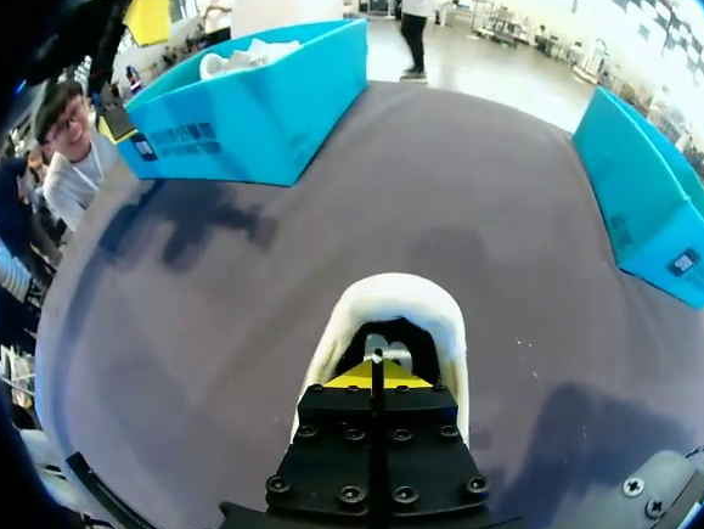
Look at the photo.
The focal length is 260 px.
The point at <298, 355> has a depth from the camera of 18.5 cm.
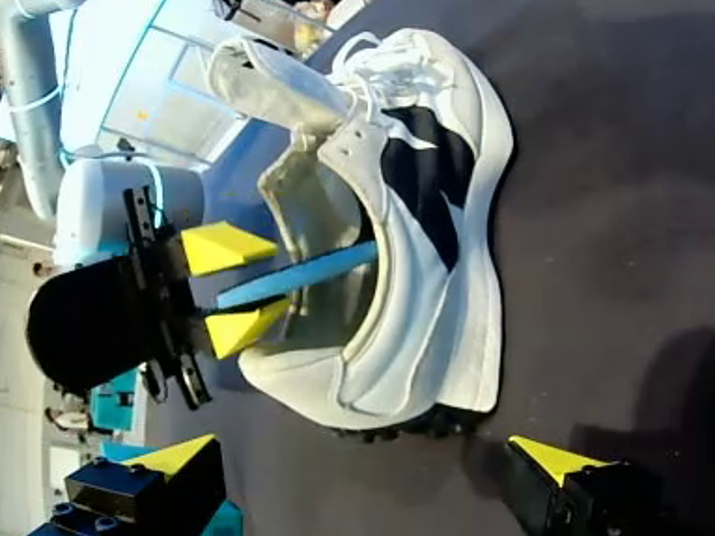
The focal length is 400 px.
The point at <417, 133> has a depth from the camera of 20.1 cm.
